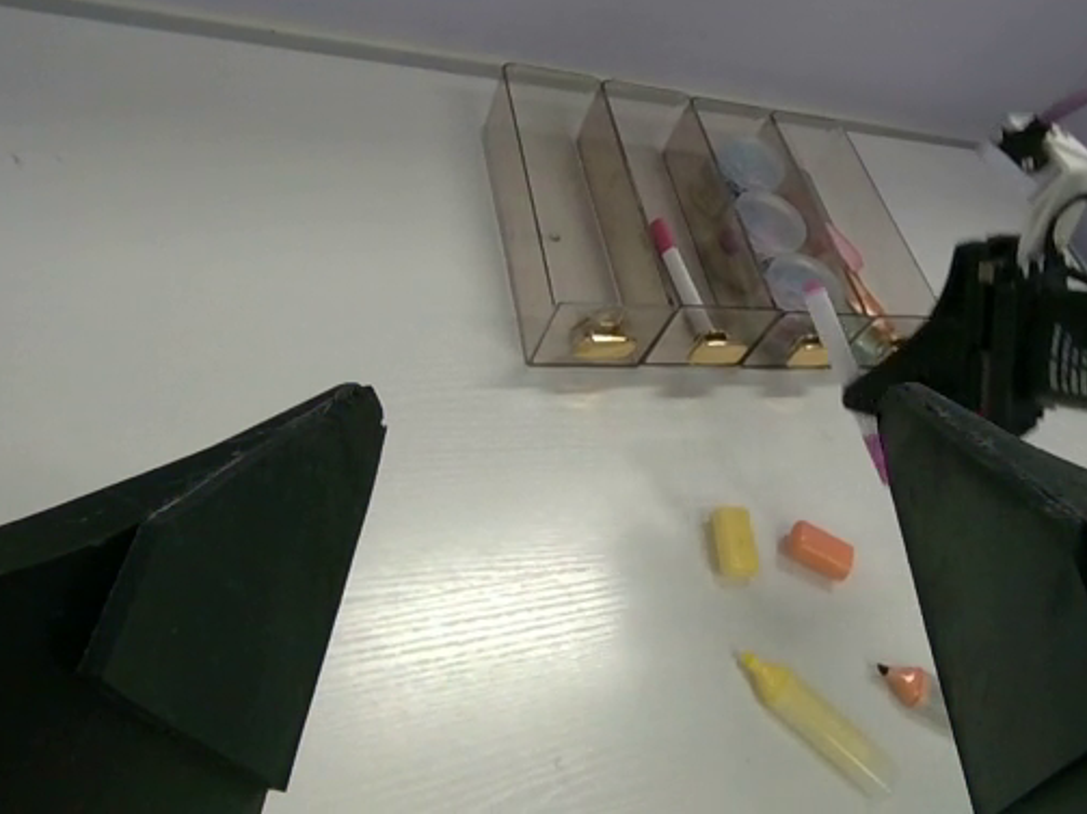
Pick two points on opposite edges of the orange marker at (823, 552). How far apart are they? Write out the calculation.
Real size ≈ 4.1 cm
Endpoints: (789, 535), (849, 565)
Apparent size = sqrt((849 - 789)^2 + (565 - 535)^2) = 67 px
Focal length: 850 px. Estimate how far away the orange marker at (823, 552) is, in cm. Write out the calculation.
Depth = focal length * real size / apparent size = 850 * 4.1 / 67 = 52.0 cm
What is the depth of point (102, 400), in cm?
41.0
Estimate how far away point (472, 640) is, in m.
0.41
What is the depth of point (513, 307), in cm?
55.1
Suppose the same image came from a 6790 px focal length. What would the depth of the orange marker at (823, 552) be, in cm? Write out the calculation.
Depth = focal length * real size / apparent size = 6790 * 4.1 / 67 = 415.5 cm
